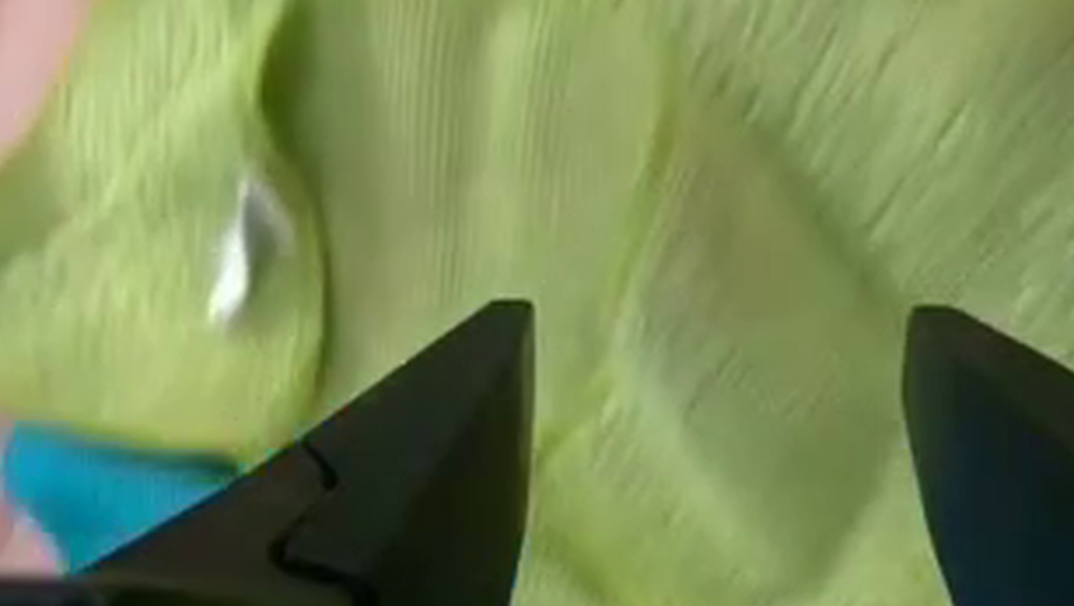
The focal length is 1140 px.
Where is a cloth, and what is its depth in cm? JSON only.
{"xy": [96, 492], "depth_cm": 26.8}
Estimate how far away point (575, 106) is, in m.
0.220
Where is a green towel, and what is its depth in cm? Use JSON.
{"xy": [547, 36], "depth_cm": 22.3}
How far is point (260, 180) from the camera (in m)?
0.248
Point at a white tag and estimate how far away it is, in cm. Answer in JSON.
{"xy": [260, 236], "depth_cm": 24.9}
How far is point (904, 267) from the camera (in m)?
0.198
